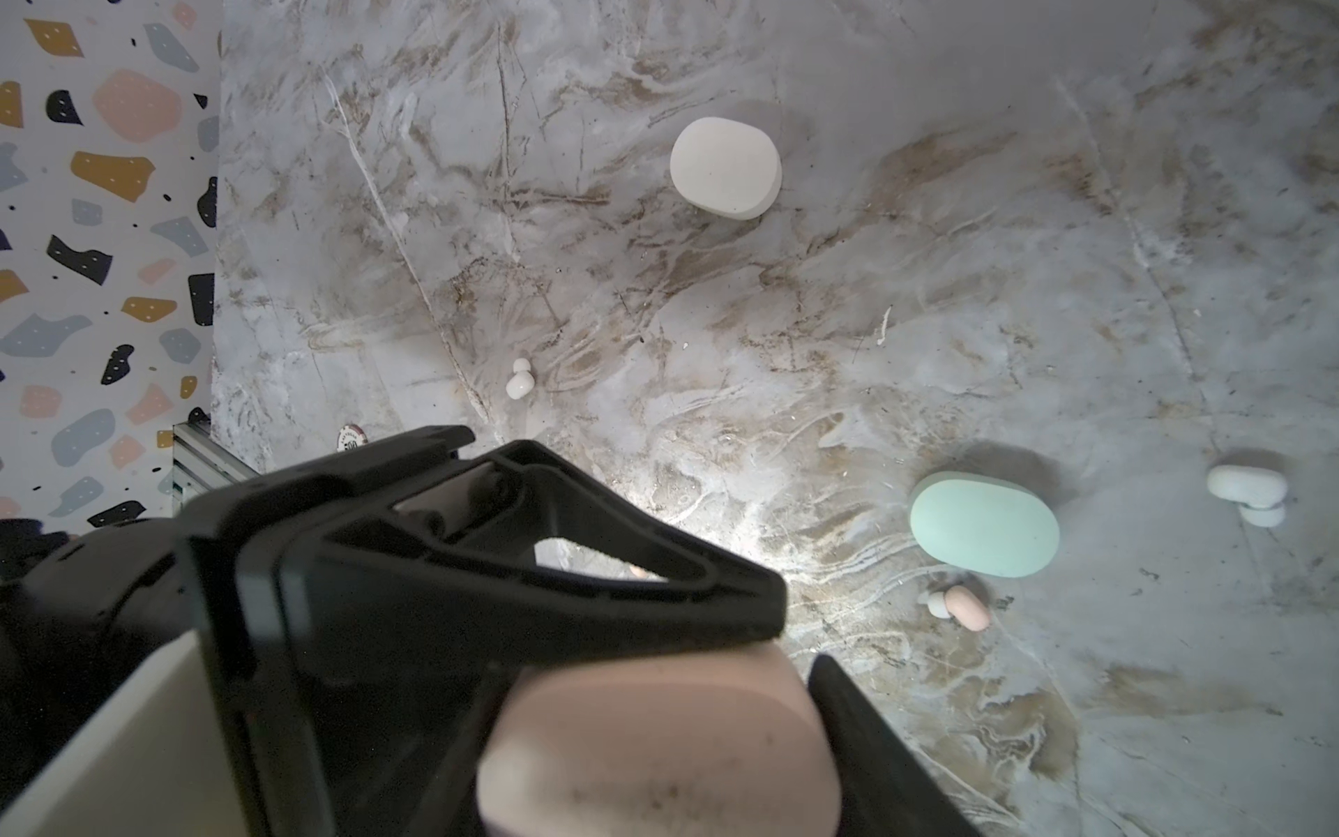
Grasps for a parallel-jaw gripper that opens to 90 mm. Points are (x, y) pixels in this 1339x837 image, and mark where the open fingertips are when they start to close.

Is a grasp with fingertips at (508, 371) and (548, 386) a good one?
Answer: Yes

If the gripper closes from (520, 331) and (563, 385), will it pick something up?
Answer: No

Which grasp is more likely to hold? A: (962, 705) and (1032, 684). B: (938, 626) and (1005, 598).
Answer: B

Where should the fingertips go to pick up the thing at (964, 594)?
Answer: [[921, 578], [1011, 626]]

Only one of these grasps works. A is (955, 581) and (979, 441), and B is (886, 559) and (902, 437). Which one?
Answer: A

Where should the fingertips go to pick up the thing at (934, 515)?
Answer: [[960, 575], [981, 448]]

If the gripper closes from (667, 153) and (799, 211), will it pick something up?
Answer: Yes

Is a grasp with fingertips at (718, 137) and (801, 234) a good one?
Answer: No

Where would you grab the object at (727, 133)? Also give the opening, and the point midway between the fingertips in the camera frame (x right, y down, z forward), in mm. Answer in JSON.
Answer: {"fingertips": [[709, 238], [754, 114]], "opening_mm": 63, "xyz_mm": [39, -124, 261]}

